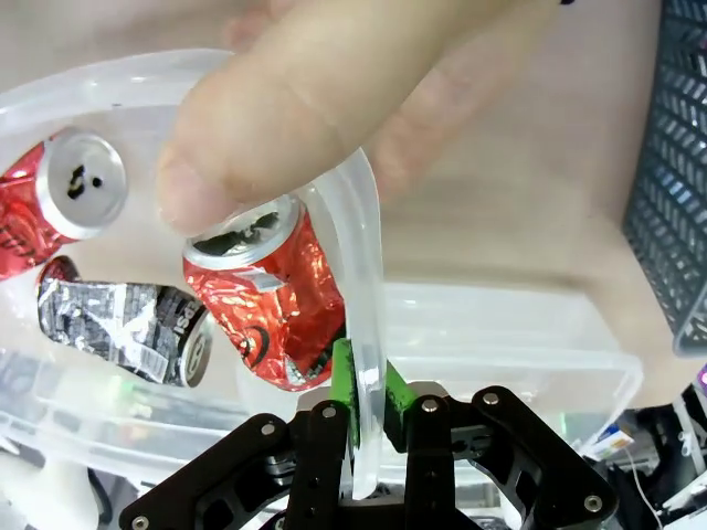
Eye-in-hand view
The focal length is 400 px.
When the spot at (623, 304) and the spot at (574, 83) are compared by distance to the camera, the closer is the spot at (574, 83).
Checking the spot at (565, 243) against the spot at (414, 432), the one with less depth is the spot at (414, 432).
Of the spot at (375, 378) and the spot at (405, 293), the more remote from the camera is the spot at (405, 293).
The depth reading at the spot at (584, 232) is 29 cm.
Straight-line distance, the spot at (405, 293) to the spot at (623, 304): 22 cm.
